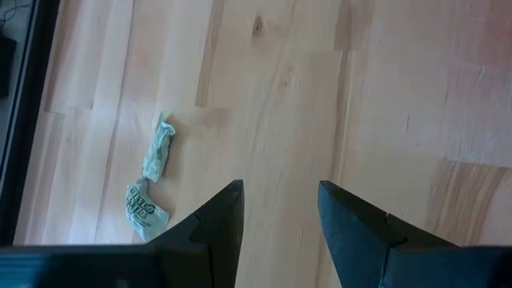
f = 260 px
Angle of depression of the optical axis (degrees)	66
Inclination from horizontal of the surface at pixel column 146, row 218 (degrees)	25
